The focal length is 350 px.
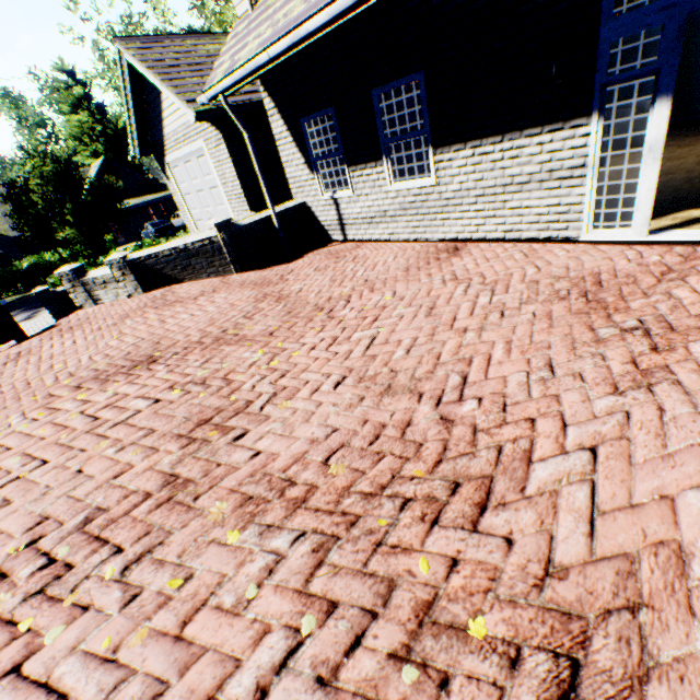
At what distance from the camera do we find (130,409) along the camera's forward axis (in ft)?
12.1

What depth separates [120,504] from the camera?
2.60 m

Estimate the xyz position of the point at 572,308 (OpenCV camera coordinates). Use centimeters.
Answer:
(232, -43, 364)

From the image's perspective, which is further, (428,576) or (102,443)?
(102,443)

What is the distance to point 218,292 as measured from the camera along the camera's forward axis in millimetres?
6664

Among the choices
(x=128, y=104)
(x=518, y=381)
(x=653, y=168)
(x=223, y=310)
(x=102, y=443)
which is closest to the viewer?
(x=518, y=381)

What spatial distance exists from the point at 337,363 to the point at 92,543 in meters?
2.40

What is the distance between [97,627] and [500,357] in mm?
3369

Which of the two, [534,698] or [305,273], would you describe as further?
[305,273]

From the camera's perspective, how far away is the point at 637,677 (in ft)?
4.40

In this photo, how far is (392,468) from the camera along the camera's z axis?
241 centimetres

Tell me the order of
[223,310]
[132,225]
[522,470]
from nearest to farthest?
[522,470] → [223,310] → [132,225]

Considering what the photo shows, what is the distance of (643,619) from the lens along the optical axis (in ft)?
4.85

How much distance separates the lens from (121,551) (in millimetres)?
2264

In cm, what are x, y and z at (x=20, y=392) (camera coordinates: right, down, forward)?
(-441, 56, 468)

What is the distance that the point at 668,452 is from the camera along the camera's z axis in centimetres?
208

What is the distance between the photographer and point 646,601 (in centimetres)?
153

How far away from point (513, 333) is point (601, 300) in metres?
1.07

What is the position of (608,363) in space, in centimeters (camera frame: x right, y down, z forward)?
(209, 11, 283)

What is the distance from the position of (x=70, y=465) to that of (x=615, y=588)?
3983 mm

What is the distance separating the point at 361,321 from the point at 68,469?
10.8 feet

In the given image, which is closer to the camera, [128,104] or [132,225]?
[128,104]

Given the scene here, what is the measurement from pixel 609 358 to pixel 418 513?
2113 mm
